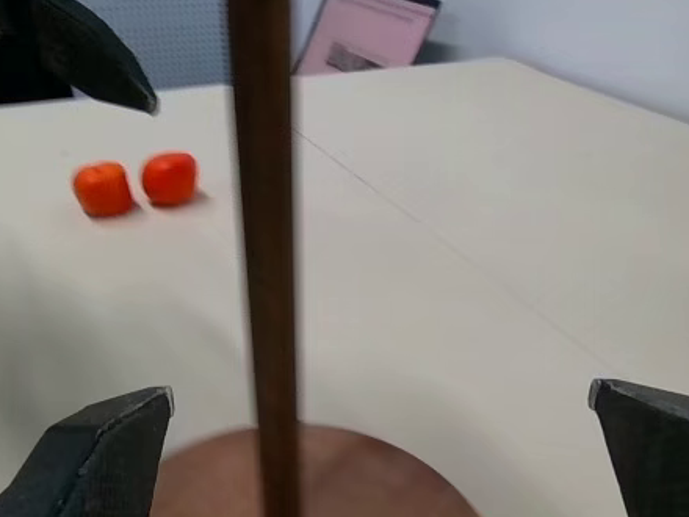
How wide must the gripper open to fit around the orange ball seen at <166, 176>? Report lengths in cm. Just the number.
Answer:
3.8
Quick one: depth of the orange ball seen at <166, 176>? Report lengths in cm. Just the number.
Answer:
43.5
